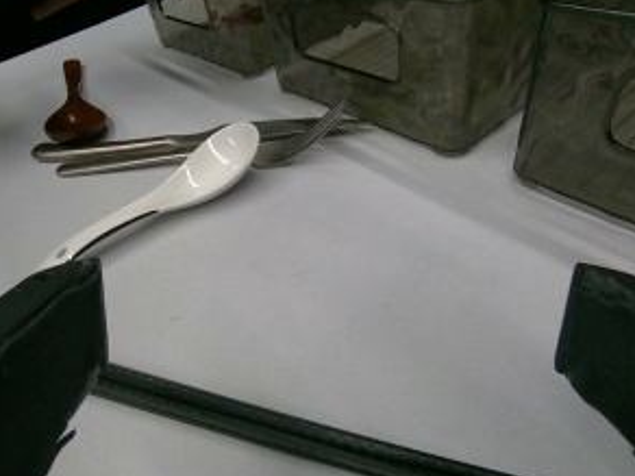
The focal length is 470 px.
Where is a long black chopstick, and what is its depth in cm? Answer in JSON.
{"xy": [433, 474], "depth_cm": 13.3}
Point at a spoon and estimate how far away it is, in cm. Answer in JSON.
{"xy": [220, 159], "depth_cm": 24.7}
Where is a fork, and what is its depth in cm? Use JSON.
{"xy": [277, 153], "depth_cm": 26.4}
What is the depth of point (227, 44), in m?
0.349
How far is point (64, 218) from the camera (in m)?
0.269
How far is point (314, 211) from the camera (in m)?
0.228
